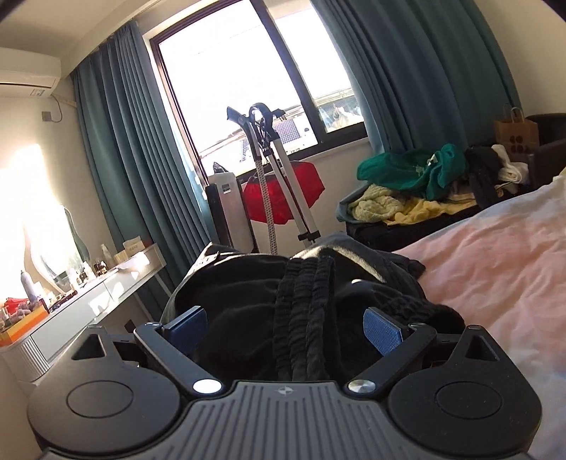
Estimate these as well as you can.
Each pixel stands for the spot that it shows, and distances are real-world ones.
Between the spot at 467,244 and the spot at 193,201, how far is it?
It's about 151 centimeters.
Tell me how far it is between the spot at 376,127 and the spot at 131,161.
Roughly 160 centimeters.
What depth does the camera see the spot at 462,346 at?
7 centimeters.
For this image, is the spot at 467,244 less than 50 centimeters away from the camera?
yes
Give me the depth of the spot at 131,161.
About 155 centimeters.
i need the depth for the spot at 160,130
The spot at 160,130 sits about 146 centimeters away.
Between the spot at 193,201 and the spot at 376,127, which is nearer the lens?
Going with the spot at 376,127.
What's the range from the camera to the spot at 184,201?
157 centimeters.
